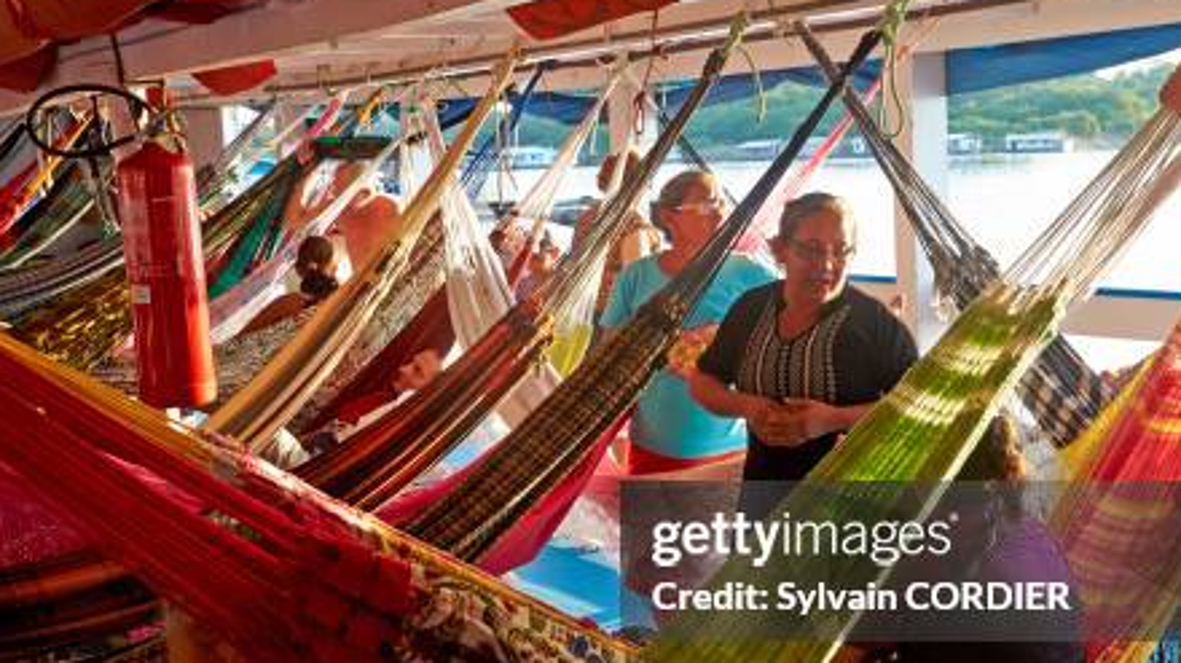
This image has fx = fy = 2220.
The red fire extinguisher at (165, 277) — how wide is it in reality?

~0.15 metres

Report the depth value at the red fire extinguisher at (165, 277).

~4.69 metres

